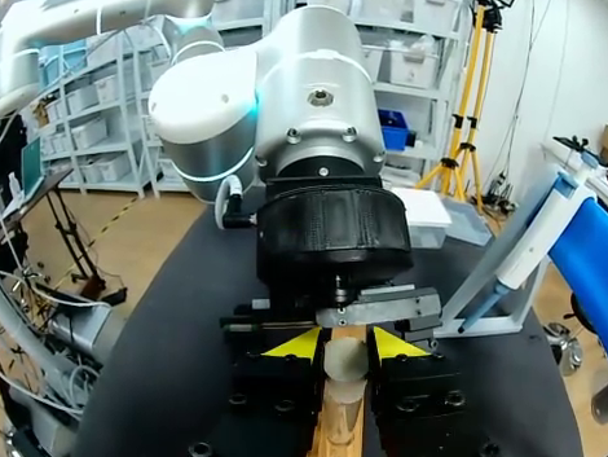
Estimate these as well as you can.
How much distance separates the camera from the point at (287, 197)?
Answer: Looks like 0.10 m.
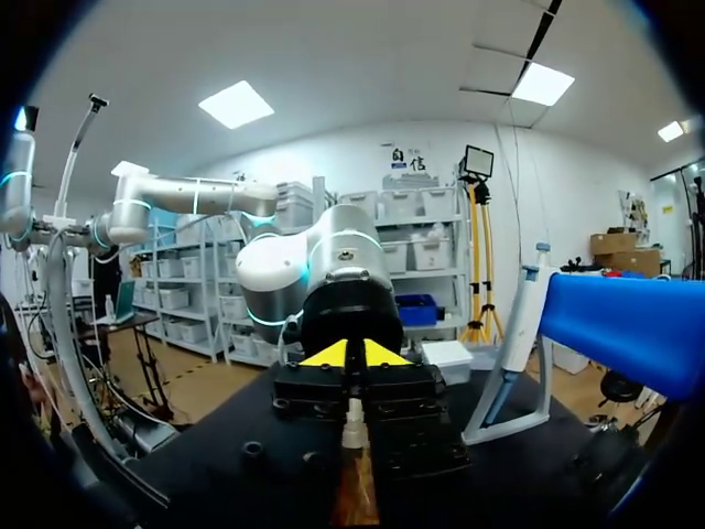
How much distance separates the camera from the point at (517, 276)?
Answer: Looks like 2.07 m.
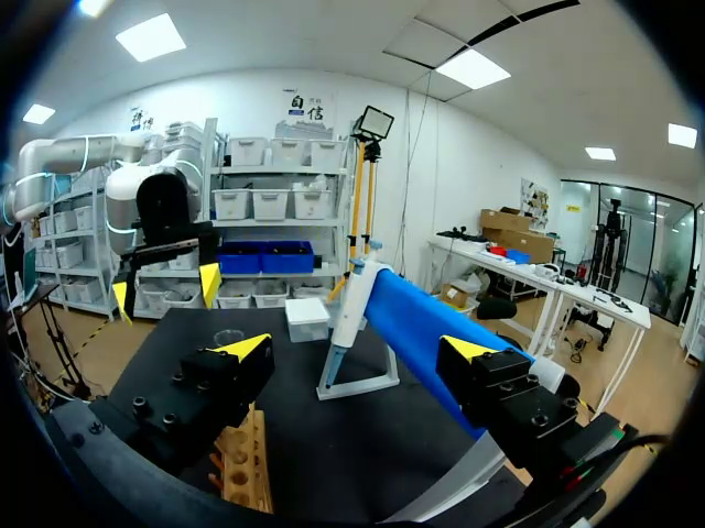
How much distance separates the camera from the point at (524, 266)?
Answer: Looks like 1.56 m.
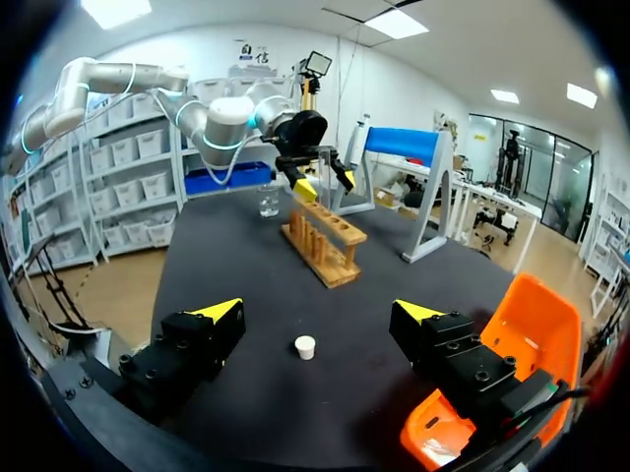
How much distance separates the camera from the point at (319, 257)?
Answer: Looks like 0.39 m.
